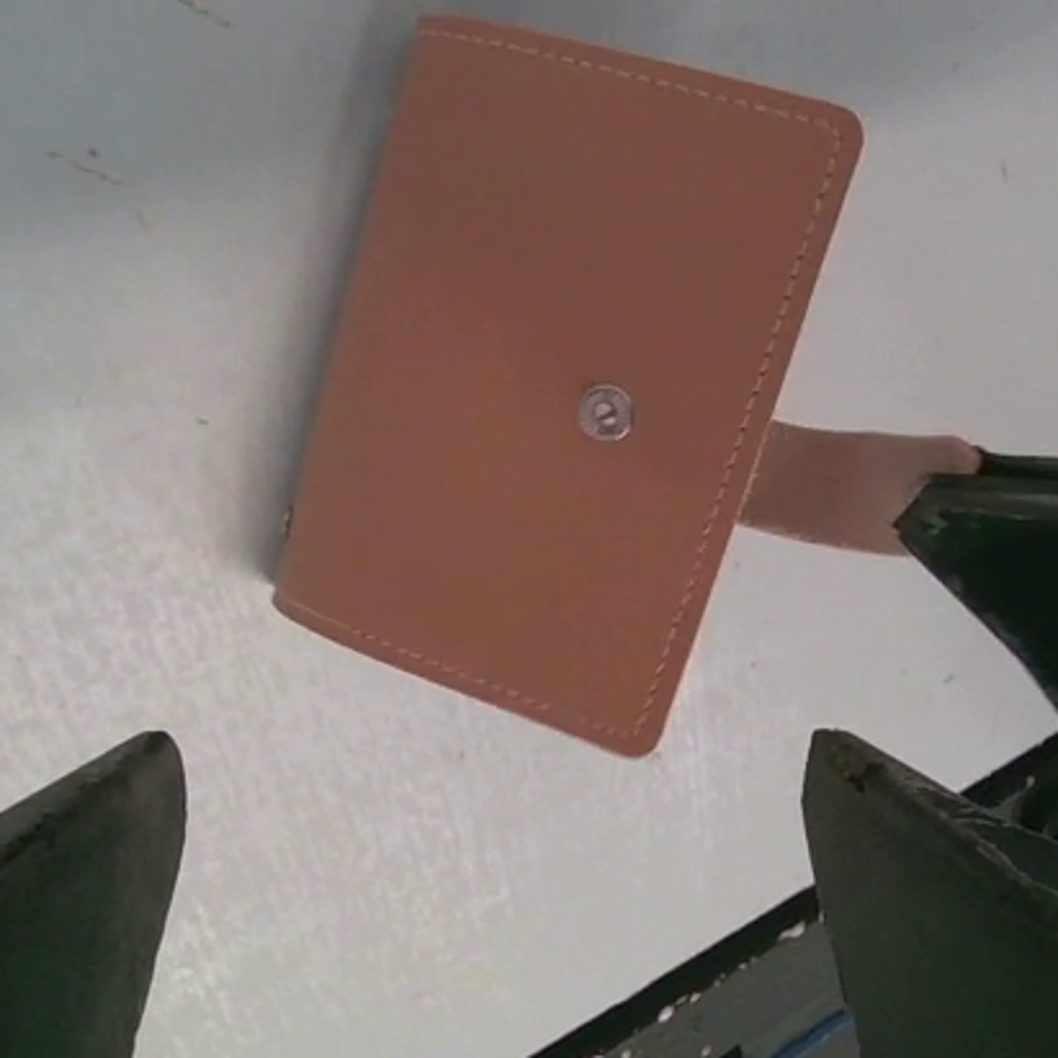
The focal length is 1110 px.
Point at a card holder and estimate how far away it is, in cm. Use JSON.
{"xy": [606, 199], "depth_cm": 16.9}
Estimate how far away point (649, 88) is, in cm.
16.5
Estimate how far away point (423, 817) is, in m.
0.262
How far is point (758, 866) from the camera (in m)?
0.341
